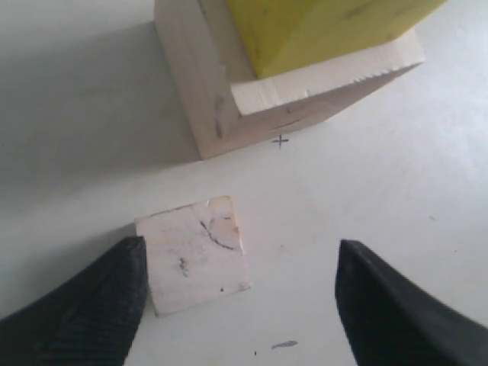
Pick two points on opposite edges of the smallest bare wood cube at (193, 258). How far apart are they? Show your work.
True size ≈ 3.8 cm
Edge pixels: (180, 207), (205, 301)
Size in the image = √((205 − 180)² + (301 − 207)²) = 97 px
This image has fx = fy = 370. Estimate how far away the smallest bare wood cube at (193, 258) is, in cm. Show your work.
Depth = focal length × true size ÷ size in the image = 370 × 3.8 ÷ 97 = 14.5 cm
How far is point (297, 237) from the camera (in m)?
0.20
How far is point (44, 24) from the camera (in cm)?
18.6
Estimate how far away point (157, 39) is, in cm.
20.0
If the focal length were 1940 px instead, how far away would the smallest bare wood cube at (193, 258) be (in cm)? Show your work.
Depth = focal length × true size ÷ size in the image = 1940 × 3.8 ÷ 97 = 76.0 cm
